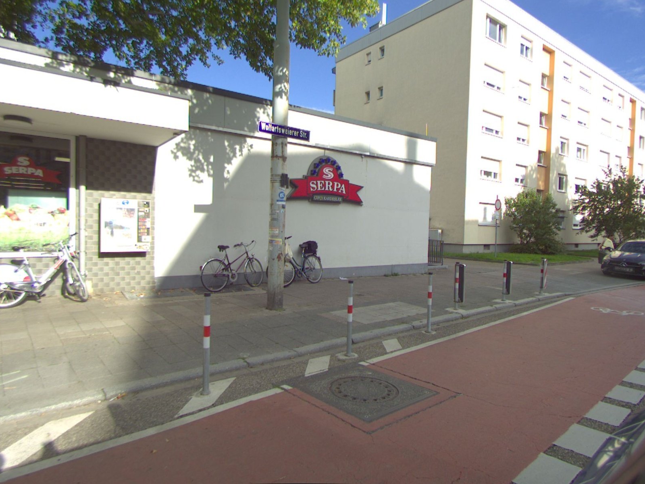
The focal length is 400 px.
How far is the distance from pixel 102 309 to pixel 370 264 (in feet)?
25.0

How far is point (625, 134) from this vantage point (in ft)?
130

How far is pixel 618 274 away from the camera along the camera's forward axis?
642 inches

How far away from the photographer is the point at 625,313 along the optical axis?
8.26 metres

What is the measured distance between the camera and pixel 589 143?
3487 centimetres

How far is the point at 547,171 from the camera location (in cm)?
3084

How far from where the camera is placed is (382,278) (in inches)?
468

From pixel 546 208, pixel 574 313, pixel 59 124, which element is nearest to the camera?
pixel 59 124

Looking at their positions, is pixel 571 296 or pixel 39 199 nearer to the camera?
pixel 39 199

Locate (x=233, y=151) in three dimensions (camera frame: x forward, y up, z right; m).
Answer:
(9.34, 2.05, -2.11)

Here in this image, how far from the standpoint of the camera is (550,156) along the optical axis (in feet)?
101

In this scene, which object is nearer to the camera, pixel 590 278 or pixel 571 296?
pixel 571 296

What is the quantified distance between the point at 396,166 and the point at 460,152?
1343 cm

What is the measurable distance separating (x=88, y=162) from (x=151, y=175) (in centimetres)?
119

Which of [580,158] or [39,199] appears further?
[580,158]

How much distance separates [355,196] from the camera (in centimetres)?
1154

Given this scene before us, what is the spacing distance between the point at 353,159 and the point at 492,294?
5.06 meters

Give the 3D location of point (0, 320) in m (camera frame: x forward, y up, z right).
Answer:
(5.66, -1.10, -4.74)

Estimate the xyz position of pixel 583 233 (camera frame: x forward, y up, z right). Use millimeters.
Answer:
(34467, 703, 21681)

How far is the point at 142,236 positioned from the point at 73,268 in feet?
6.02

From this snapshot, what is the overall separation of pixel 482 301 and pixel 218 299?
5741 mm

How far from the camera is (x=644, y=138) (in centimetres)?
4387

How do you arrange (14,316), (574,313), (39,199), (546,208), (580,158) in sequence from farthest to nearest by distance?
1. (580,158)
2. (546,208)
3. (574,313)
4. (39,199)
5. (14,316)
